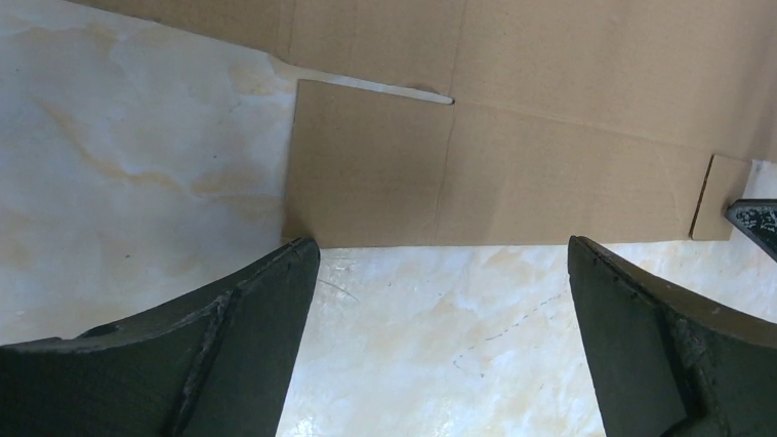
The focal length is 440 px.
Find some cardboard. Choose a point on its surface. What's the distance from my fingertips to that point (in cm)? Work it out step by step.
Where the fingertips would meet: at (438, 248), depth ≈ 14.9 cm
Cardboard: at (729, 172), depth ≈ 29.2 cm
Ahead = object depth − fingertip depth = 29.2 − 14.9 = 14.3 cm
Right of the fingertips ≈ 19.4 cm
Down from the fingertips ≈ -3.1 cm
Total distance = √(ahead² + right² + down²) = √(14.3² + 19.4² + (-3.1)²) = 24.3 cm
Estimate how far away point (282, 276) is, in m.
0.119
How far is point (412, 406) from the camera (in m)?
0.195
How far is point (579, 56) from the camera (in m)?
0.197
